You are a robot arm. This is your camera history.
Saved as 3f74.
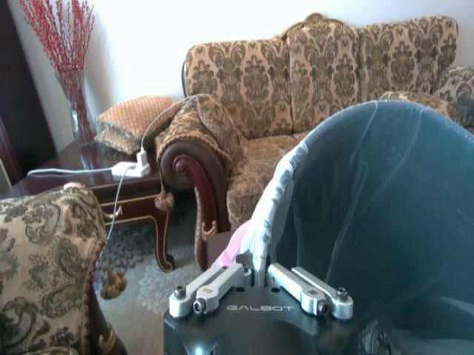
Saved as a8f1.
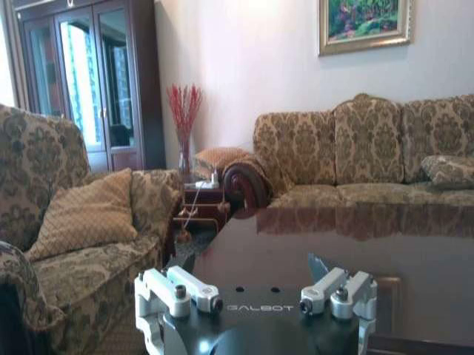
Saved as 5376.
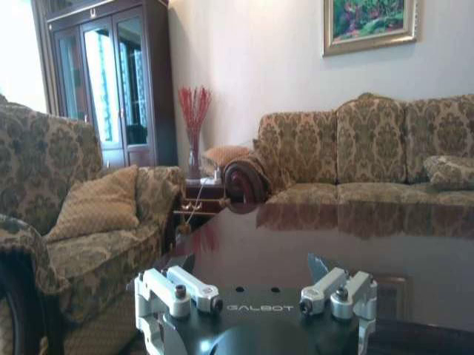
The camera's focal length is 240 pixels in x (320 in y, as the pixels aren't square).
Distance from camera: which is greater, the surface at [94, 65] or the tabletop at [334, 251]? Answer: The surface at [94, 65]
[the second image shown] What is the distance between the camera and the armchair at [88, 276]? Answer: 0.85 m
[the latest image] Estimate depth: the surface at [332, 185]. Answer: 2.09 m
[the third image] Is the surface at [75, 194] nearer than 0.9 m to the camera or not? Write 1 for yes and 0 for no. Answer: 0
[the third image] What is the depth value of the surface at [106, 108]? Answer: 2.96 m
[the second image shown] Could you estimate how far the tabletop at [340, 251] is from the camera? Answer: 0.78 m
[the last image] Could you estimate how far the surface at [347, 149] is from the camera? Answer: 2.16 m
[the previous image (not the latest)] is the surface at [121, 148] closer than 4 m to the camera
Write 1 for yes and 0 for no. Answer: 1
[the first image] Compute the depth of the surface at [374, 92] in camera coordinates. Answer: 1.81 m
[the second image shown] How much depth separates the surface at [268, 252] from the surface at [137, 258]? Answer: 0.24 m
